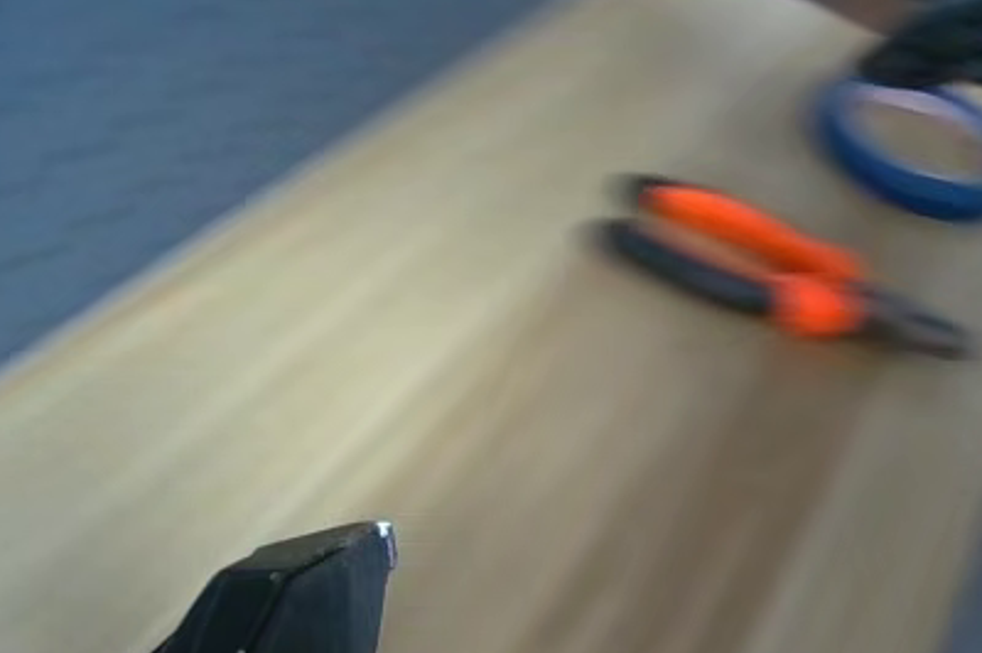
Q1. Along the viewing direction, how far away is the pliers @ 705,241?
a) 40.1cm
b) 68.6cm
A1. a)

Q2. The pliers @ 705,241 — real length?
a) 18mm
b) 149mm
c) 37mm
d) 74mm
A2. b)

